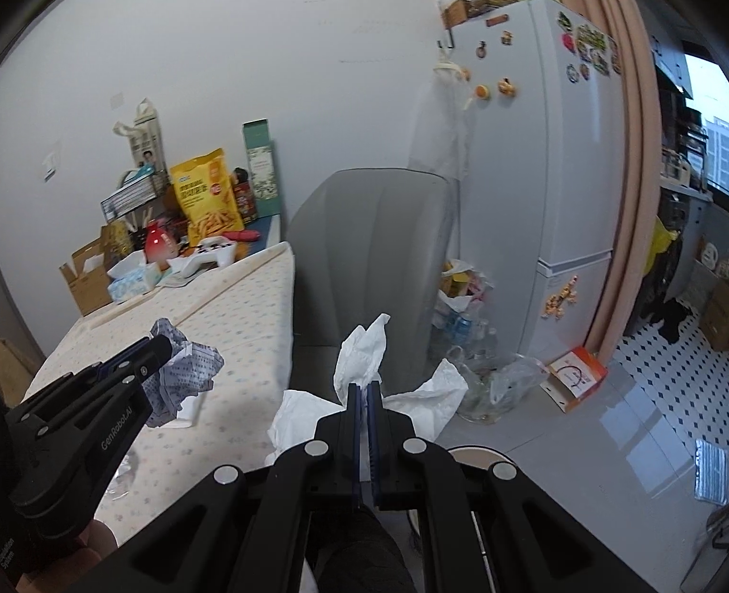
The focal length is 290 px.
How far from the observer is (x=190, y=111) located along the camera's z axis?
2.549ft

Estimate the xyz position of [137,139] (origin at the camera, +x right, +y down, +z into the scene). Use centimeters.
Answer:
(-79.3, -57.4, 68.6)

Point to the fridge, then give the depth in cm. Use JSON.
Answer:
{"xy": [541, 178], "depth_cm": 69.5}

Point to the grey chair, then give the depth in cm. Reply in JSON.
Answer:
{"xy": [374, 255], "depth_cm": 63.0}

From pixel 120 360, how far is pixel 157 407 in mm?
45

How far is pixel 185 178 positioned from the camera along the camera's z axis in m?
0.735

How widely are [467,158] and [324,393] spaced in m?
0.962

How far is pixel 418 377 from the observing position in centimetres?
51.3

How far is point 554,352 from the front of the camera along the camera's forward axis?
1017mm

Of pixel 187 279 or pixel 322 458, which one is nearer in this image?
pixel 322 458

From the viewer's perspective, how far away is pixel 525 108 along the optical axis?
2.072ft

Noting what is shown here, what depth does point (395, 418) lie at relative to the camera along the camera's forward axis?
95 millimetres

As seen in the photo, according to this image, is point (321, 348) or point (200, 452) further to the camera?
point (321, 348)

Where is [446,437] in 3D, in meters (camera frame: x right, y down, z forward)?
(0.303, 0.512, 0.954)

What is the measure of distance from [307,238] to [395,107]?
67.6 centimetres

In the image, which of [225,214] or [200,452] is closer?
[200,452]

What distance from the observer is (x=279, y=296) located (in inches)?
19.44

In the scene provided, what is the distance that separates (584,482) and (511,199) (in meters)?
1.035

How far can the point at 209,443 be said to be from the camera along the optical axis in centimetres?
24.7

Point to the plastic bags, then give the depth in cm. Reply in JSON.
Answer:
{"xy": [498, 383], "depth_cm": 87.7}
